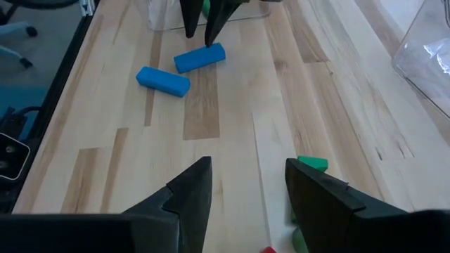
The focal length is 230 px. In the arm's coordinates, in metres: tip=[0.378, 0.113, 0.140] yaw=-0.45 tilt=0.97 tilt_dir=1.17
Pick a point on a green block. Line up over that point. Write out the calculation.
Green block: pixel (318, 162)
Where the gripper would land: (251, 227)
Error right in the image: about 0.068 m
Error up in the image: about 0.054 m
Image right, in the arm's axes = (cos(yaw), sin(yaw)) = (cos(-0.45), sin(-0.45)) = (0.900, -0.435)
Image up, in the arm's axes = (-sin(yaw), cos(yaw)) = (0.435, 0.900)
Move = error right * image right + error up * image up = 0.068 * (0.900, -0.435) + 0.054 * (0.435, 0.900) = (0.085, 0.019) m
Goal = tip + move = (0.378, 0.113) + (0.085, 0.019) = (0.463, 0.132) m
Distance to move = sqrt(0.085^2 + 0.019^2) = 0.087 m
Lined up to begin with (within 0.02 m)? 0.087 >= 0.02, so no
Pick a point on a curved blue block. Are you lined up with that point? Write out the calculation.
Curved blue block: pixel (205, 55)
Where the gripper would land: (251, 227)
Error right in the image: about -0.057 m
Error up in the image: about 0.235 m
Image right, in the arm's axes = (cos(yaw), sin(yaw)) = (cos(-0.45), sin(-0.45)) = (0.900, -0.435)
Image up, in the arm's axes = (-sin(yaw), cos(yaw)) = (0.435, 0.900)
Move = error right * image right + error up * image up = -0.057 * (0.900, -0.435) + 0.235 * (0.435, 0.900) = (0.051, 0.236) m
Goal = tip + move = (0.378, 0.113) + (0.051, 0.236) = (0.429, 0.349) m
Distance to move = sqrt(0.051^2 + 0.236^2) = 0.241 m
Lined up (within 0.02 m)? 0.241 >= 0.02, so no
